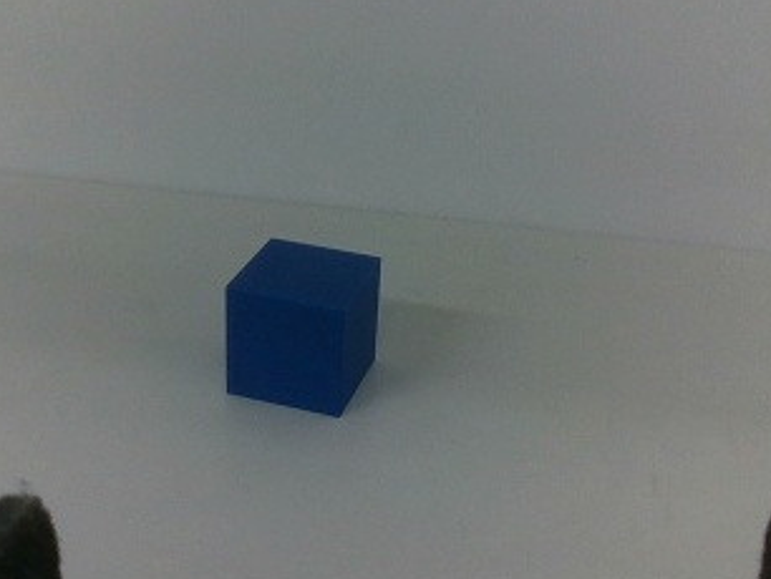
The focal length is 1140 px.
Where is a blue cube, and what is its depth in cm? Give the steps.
Position in the image: (303, 293)
Edge pixels: (286, 404), (314, 248)
Apparent size = sqrt((314 - 286)^2 + (404 - 248)^2) = 158 px
Physical size: about 6.7 cm
Depth = focal length * physical size / apparent size = 1140 * 6.7 / 158 = 48.3 cm
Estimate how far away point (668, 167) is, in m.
0.611
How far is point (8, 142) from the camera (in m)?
0.669
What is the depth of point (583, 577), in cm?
38.1
